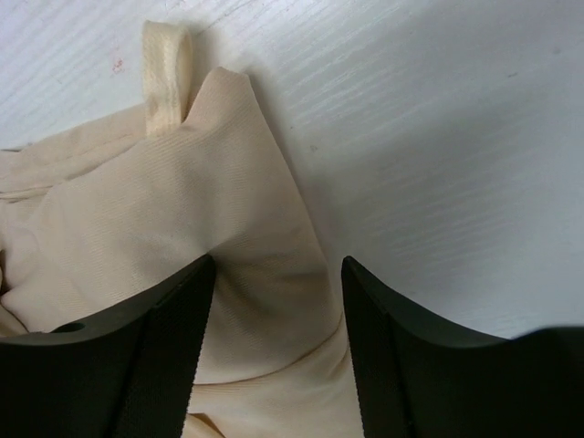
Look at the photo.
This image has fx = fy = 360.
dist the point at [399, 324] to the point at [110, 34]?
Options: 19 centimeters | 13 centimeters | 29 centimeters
13 centimeters
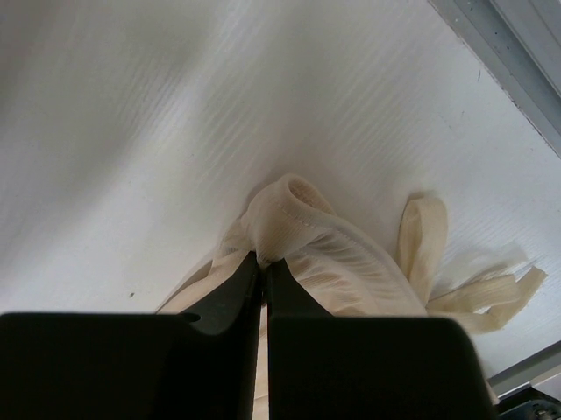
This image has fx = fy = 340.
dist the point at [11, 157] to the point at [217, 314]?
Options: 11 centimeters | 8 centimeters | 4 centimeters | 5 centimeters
11 centimeters
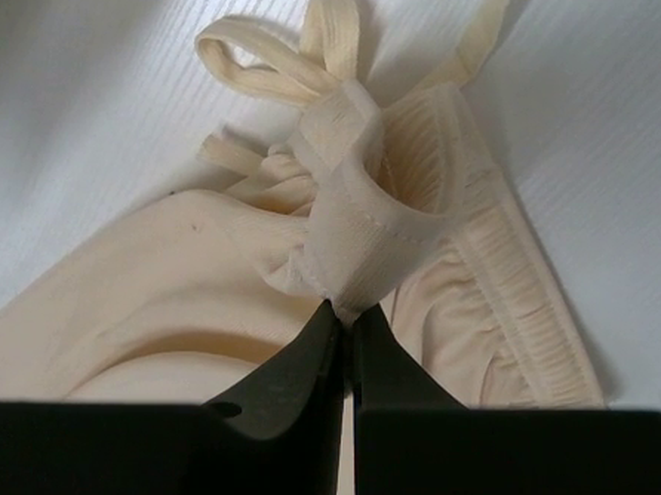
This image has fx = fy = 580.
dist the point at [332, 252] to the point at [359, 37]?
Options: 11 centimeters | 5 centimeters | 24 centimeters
11 centimeters
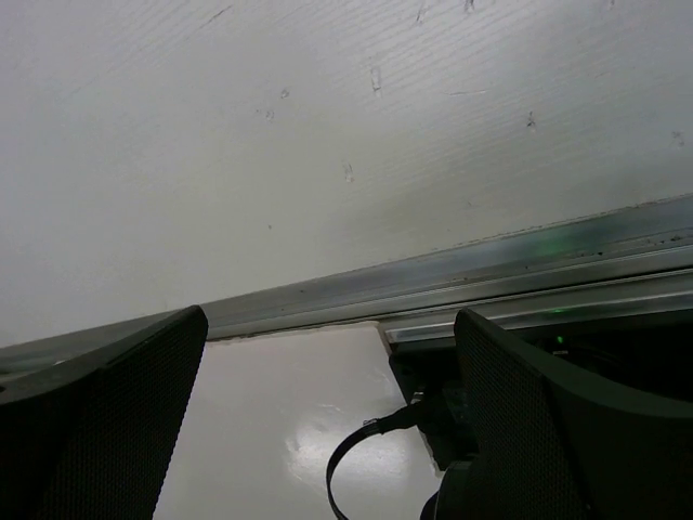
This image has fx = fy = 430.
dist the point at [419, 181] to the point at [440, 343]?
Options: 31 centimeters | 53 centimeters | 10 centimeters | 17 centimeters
10 centimeters
